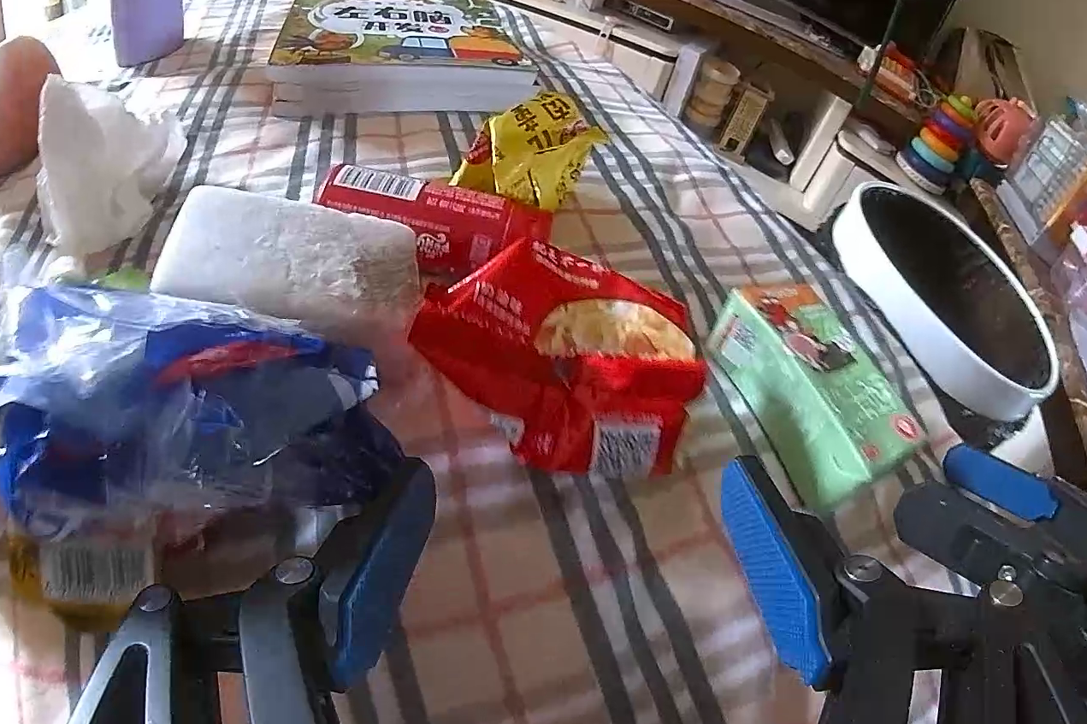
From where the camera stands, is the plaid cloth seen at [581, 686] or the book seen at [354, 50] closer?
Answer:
The plaid cloth
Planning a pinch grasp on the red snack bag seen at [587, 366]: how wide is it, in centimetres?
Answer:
8.1 centimetres
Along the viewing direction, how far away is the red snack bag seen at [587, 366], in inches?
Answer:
5.7 inches
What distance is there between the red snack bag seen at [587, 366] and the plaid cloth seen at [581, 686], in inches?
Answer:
3.7 inches
